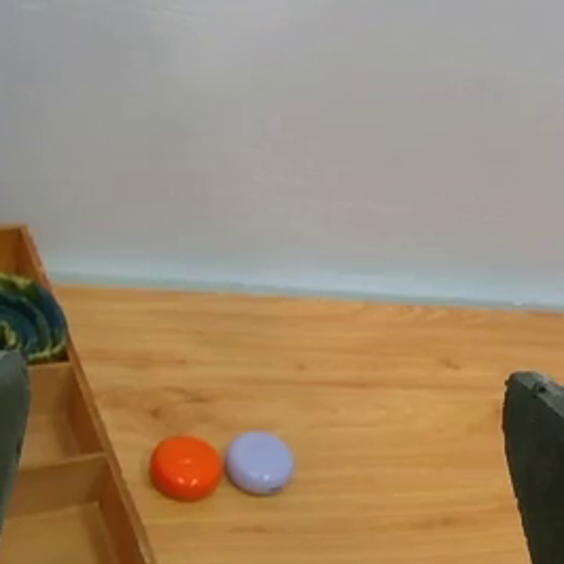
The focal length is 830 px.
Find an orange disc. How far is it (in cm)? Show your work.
Position in the image: (187, 463)
Endpoints: (151, 467), (221, 467)
Span in the image = 221 - 151 = 70 px
Actual span ≈ 4.7 cm
Depth = focal length × actual span / span in the image = 830 × 4.7 / 70 = 55.7 cm
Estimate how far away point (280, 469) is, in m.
0.58
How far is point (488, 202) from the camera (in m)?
0.82
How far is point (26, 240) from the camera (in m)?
0.67
